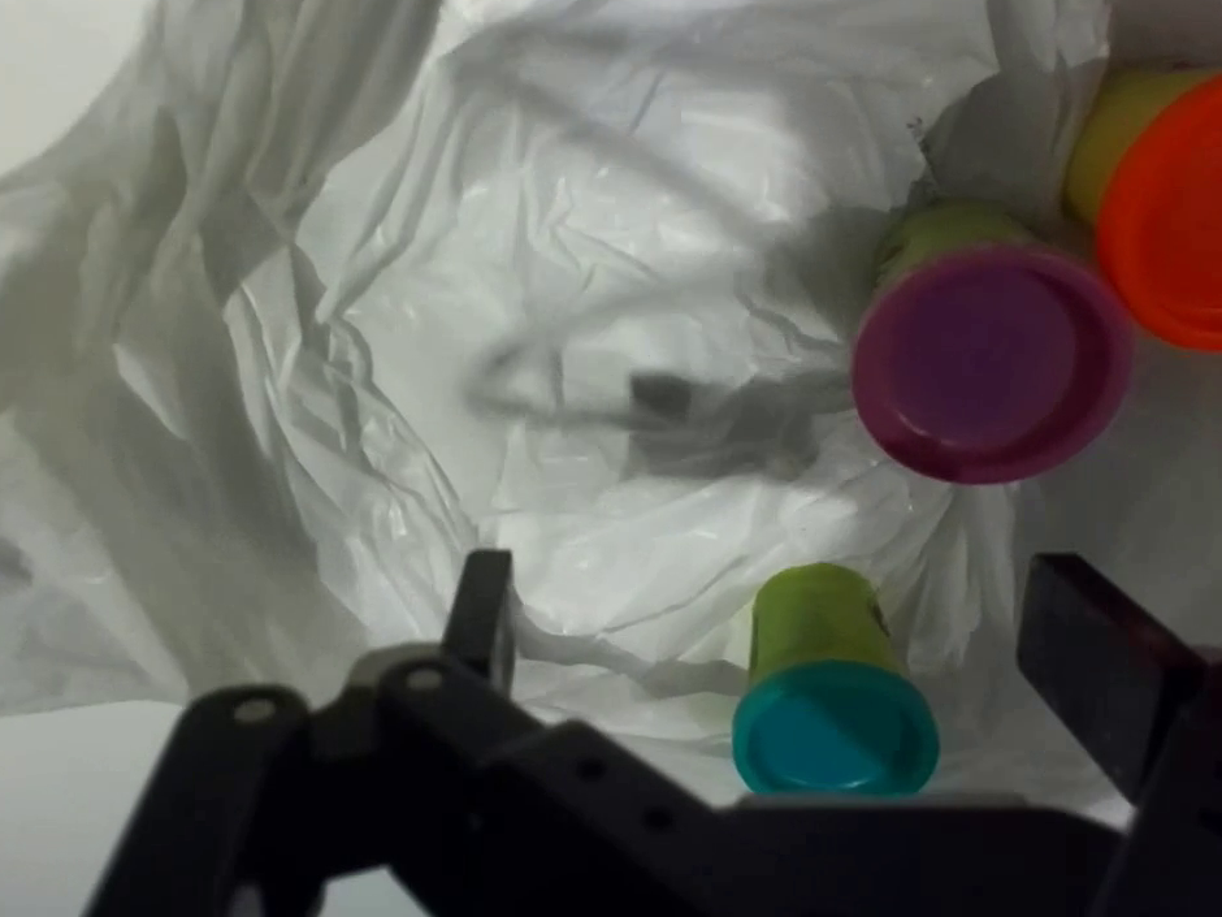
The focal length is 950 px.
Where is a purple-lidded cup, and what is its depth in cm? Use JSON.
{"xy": [995, 336], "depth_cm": 18.5}
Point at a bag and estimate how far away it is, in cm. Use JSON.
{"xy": [406, 301], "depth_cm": 24.1}
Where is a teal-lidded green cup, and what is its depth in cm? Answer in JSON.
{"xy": [832, 719], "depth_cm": 23.2}
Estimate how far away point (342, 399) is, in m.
0.250
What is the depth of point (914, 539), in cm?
26.1
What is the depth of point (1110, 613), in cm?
13.4
